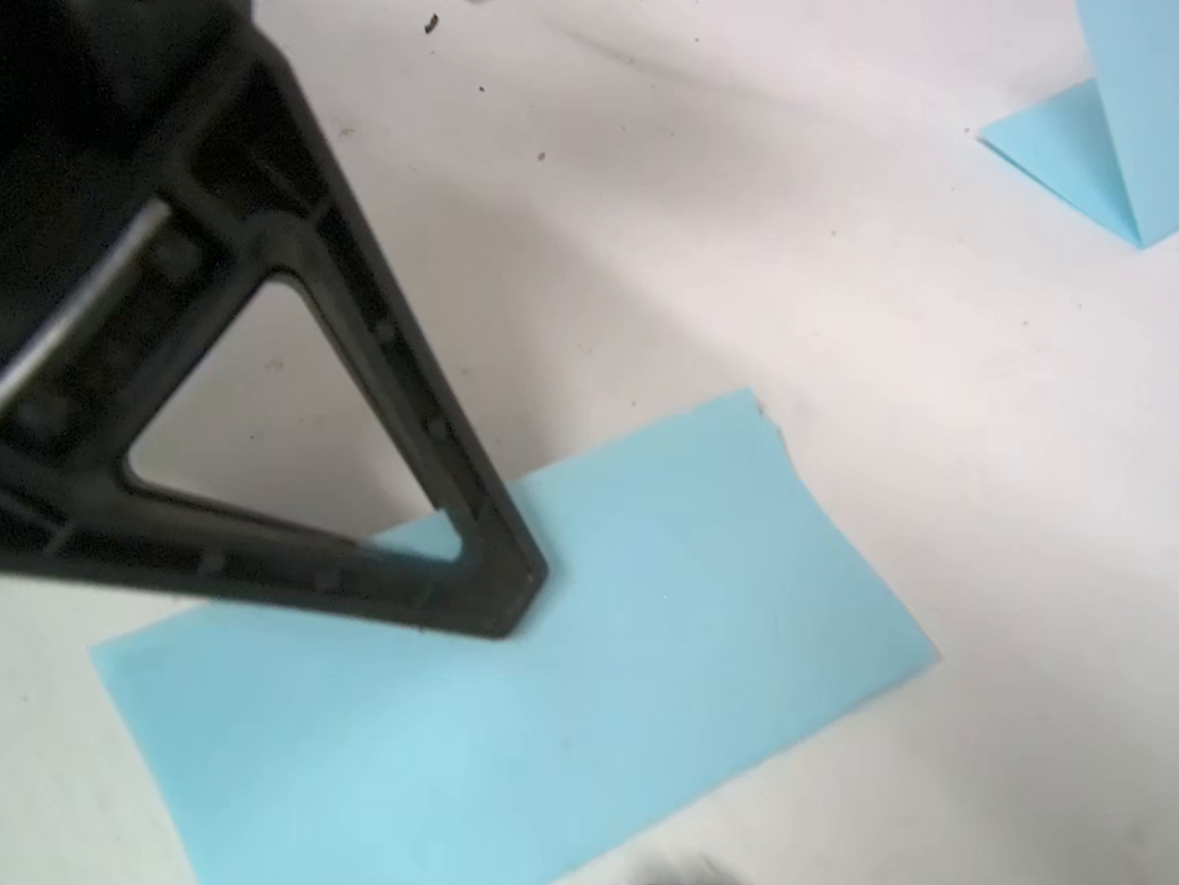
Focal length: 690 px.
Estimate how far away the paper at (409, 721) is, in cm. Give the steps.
True size ~ 12.2 cm
Edges: (185, 845), (812, 500)
Size in pixels = sqrt((812 - 185)**2 + (845 - 500)**2) = 716 px
Depth = focal length * true size / size in pixels = 690 * 12.2 / 716 = 11.8 cm
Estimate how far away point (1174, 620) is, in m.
0.12
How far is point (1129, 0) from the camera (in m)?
0.17
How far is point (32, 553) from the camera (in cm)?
7.4
